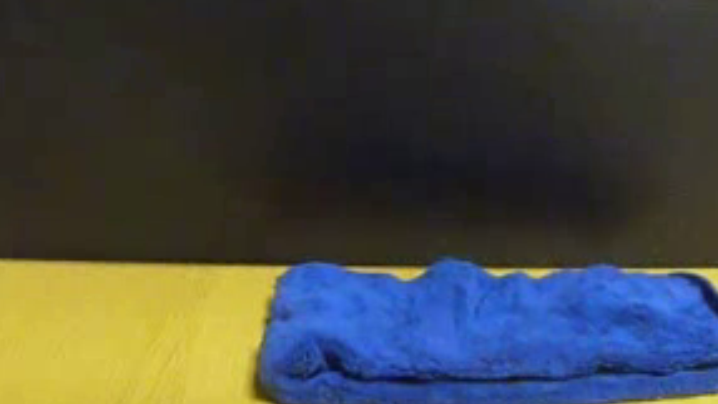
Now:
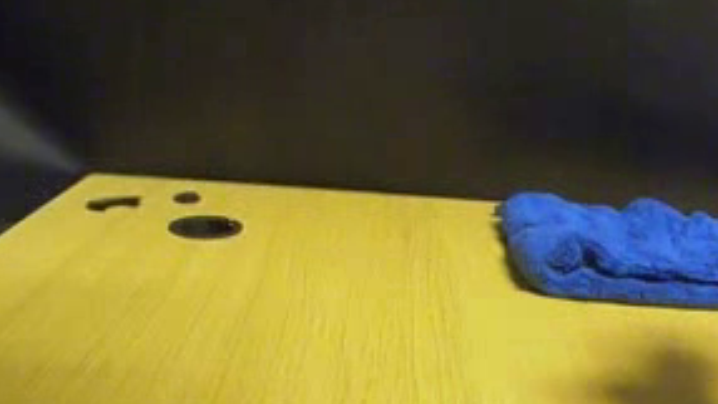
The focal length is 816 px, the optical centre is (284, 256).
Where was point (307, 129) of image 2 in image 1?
[54, 205]
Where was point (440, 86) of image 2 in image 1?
[189, 150]
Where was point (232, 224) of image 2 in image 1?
out of view
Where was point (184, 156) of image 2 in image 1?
out of view
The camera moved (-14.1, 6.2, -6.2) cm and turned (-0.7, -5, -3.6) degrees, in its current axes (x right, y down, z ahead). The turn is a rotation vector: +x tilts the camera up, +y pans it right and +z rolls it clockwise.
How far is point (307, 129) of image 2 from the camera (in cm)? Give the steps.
Same point in image 1: (54, 205)
Lens distortion: too large to triangulate
Estimated depth: about 69.3 cm
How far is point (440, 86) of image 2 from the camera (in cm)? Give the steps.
Same point in image 1: (189, 150)
Lens distortion: too large to triangulate
Estimated depth: about 65.5 cm
